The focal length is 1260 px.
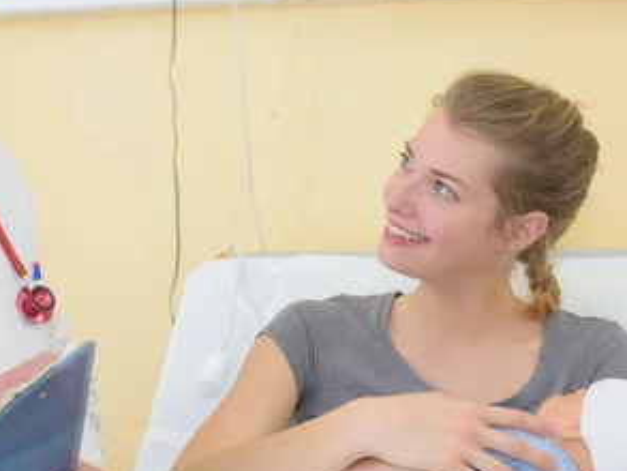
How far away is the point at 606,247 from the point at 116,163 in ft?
3.11

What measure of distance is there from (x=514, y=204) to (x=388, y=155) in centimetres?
65

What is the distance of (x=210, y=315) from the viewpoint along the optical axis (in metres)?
2.12

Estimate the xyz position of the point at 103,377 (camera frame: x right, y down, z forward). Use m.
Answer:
(-0.42, 0.29, 2.53)

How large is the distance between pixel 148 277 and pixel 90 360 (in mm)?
1011

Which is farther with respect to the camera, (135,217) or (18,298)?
(135,217)

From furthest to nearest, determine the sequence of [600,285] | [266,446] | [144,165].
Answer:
[144,165], [600,285], [266,446]

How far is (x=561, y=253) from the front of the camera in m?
2.10

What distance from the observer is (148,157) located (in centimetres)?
246

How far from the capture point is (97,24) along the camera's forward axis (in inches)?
96.9

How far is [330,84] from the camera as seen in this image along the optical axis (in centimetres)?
236

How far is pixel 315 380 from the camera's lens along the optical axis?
69.7 inches

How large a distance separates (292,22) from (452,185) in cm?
78

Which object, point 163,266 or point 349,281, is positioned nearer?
point 349,281

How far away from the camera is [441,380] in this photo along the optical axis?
1746mm

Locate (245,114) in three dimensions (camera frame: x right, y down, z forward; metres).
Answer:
(-0.13, -0.23, 2.39)

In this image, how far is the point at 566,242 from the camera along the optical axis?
7.48 ft

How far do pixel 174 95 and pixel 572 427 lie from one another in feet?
3.91

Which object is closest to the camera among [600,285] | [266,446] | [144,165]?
[266,446]

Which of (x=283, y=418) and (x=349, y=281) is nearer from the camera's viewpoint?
(x=283, y=418)

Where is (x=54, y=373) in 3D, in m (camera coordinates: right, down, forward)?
(-0.28, 0.15, 1.34)

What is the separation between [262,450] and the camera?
157 centimetres

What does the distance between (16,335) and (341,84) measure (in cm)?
92
